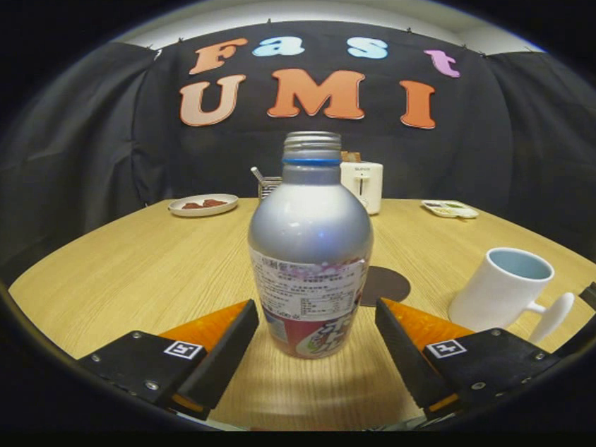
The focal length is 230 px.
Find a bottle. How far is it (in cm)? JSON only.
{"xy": [310, 251], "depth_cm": 9.9}
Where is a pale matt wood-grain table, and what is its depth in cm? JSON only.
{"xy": [135, 272], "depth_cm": 26.6}
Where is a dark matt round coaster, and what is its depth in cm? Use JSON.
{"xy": [386, 284], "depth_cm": 23.5}
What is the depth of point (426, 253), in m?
0.312
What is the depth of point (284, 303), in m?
0.115
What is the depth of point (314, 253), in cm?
9.9
